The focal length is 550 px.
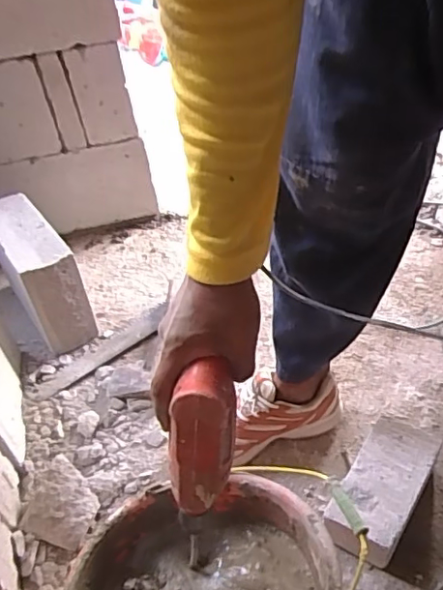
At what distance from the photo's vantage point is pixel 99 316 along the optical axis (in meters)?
1.16

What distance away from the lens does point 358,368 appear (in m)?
1.00

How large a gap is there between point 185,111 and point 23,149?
0.95 meters

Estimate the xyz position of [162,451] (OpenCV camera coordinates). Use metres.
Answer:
(-0.094, 0.264, 0.897)

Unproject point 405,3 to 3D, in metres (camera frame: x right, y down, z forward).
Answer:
(0.138, -0.209, 0.425)

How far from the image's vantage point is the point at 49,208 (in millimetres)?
1355

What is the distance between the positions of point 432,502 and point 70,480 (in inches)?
21.58

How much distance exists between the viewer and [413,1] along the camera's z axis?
1.381 feet

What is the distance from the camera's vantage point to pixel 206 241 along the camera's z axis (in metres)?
0.46

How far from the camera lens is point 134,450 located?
2.968 feet

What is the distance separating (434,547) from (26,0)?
3.862 ft

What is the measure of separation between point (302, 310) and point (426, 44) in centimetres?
35.2

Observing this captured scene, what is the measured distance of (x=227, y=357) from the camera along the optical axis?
1.537 feet

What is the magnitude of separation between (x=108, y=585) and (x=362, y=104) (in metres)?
0.56

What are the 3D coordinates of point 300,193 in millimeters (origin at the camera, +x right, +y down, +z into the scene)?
(87, -101, 599)

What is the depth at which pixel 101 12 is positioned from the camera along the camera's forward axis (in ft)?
3.77

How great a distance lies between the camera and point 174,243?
1.36 metres
